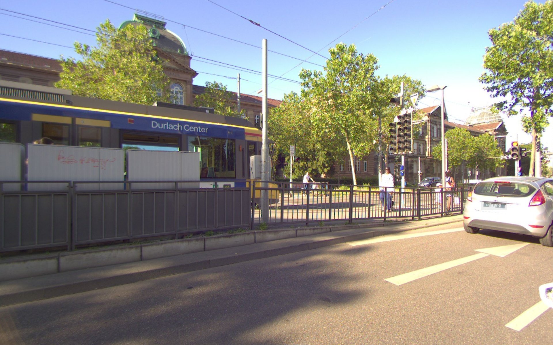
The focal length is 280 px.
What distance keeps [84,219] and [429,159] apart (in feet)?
256

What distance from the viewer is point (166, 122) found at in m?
8.18

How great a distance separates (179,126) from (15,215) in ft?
16.9

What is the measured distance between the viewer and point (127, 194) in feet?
14.2

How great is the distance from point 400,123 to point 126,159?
1122cm

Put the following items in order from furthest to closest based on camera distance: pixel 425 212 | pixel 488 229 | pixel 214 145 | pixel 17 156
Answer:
pixel 214 145, pixel 425 212, pixel 488 229, pixel 17 156

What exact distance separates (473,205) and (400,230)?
1.72m

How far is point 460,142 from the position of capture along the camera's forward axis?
6394 centimetres

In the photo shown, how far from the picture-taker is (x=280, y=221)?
6805 mm

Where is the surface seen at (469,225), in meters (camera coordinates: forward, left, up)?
(7.17, -4.83, -1.25)

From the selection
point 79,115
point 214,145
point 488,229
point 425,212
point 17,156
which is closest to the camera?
point 17,156

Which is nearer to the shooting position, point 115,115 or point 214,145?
point 115,115

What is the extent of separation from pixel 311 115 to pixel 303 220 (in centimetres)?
1851

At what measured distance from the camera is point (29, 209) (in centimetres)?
370

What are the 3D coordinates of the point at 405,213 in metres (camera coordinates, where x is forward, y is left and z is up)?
(9.93, -4.45, -1.30)

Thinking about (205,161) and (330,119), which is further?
(330,119)

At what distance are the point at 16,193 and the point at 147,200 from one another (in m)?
1.55

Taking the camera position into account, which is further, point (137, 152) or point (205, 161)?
point (205, 161)

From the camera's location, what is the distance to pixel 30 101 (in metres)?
6.52

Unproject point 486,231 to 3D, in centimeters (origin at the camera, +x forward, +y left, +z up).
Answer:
(724, -531, -140)

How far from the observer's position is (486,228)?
7.59 meters

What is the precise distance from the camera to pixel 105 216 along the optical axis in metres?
4.18

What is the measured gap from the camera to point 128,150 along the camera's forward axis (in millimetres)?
4433
